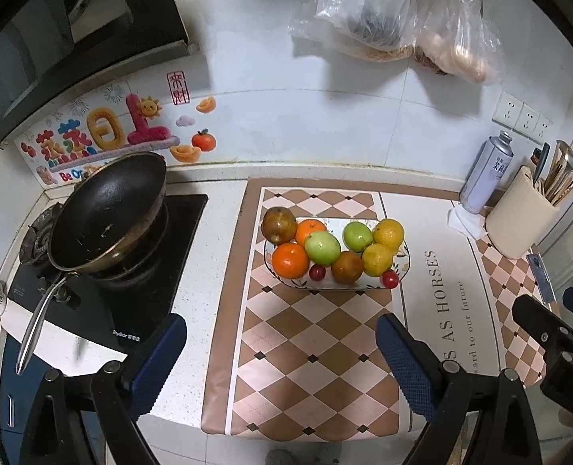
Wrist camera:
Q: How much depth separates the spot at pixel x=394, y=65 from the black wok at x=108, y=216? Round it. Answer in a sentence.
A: Seen from the camera, the black wok at x=108, y=216 lies further off than the spot at pixel x=394, y=65 by about 10 cm.
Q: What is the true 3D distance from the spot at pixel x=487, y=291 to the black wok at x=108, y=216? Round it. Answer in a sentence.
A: The distance of the spot at pixel x=487, y=291 from the black wok at x=108, y=216 is about 88 cm.
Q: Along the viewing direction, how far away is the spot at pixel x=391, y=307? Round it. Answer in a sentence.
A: The spot at pixel x=391, y=307 is at a depth of 39 cm.
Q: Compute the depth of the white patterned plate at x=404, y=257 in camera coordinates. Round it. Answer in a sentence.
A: The white patterned plate at x=404, y=257 appears at a camera distance of 43 cm.
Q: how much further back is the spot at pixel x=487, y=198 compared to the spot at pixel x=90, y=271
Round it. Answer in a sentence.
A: The extra depth of the spot at pixel x=487, y=198 over the spot at pixel x=90, y=271 is 18 cm.
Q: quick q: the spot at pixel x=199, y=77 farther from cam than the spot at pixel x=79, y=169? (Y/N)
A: N
